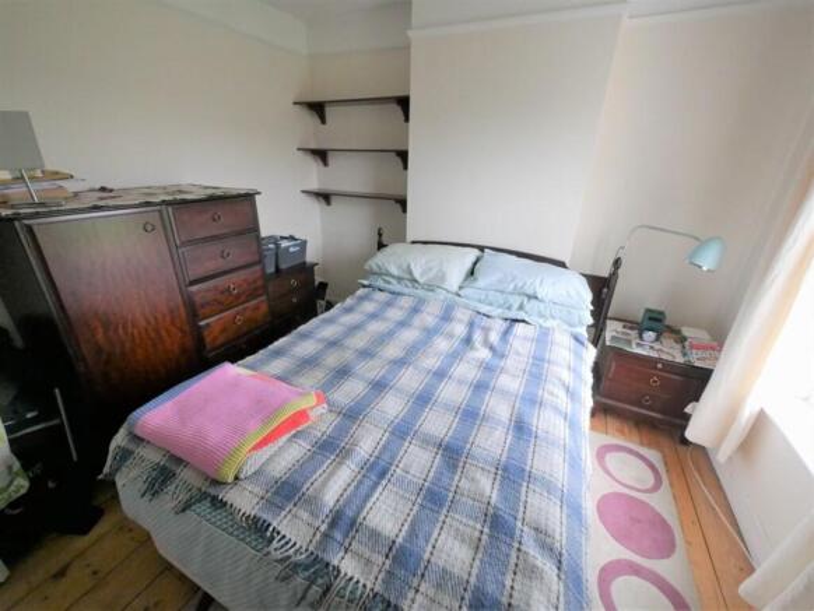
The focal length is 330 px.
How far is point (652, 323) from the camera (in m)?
1.896
